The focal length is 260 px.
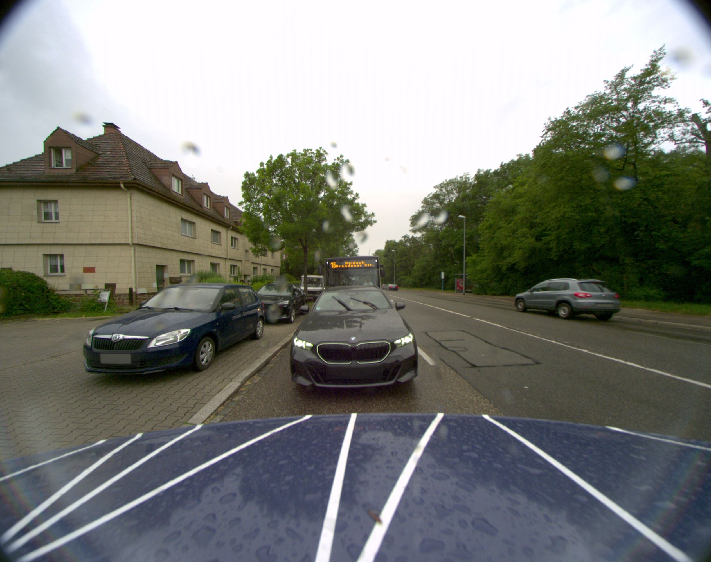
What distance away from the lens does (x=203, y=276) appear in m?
17.1

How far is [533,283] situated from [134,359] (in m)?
29.4

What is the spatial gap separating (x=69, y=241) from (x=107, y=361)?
14493 mm

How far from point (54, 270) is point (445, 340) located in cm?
1927

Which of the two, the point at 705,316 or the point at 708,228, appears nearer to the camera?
the point at 705,316

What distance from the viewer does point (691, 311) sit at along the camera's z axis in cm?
1139

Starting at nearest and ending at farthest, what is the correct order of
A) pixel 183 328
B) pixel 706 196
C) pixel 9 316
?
pixel 183 328 < pixel 9 316 < pixel 706 196

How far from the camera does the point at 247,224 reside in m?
13.5

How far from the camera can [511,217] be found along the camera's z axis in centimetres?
2556

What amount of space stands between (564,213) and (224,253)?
79.6ft

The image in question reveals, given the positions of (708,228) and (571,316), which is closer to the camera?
(571,316)

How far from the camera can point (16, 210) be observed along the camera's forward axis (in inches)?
492

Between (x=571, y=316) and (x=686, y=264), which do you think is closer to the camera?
(x=571, y=316)

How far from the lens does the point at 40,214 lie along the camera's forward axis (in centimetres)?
1267

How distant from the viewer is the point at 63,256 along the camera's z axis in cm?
1282

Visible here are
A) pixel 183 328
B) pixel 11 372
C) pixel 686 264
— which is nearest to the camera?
pixel 183 328

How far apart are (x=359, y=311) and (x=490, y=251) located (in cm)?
2736

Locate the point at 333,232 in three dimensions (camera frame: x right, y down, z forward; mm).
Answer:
(-1311, -2863, 15376)

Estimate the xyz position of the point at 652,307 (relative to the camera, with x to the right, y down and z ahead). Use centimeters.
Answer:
(1503, 134, 1295)

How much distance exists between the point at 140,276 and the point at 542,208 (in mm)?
25350

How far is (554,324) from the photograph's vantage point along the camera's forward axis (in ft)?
30.9

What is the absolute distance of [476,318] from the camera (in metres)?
11.0

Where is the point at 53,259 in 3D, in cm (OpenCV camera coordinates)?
(-1540, -107, 1306)
